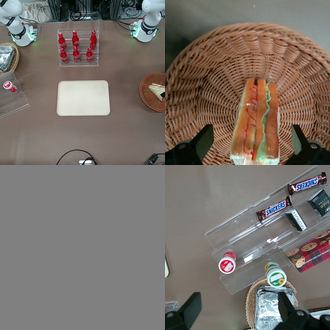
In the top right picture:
**Question:** Which way, up or down in its own camera frame, should the end effector shift to point directly at the sandwich near (257, 120)?
**Answer:** up

**Question:** From the camera's perspective on the wrist, up or down to point at the basket near (201, 69)?
**Answer:** up

**Question:** Does the basket near (201, 69) sit on the left-hand side of the gripper in this picture? Write 1 for yes and 0 for no.
**Answer:** 1

**Question:** Along the gripper's forward direction, how far do the fingertips have left to the basket near (201, 69)?
**Answer:** 5.9 cm

**Question:** depth from camera for the sandwich near (257, 120)
**Answer:** 15.0 cm

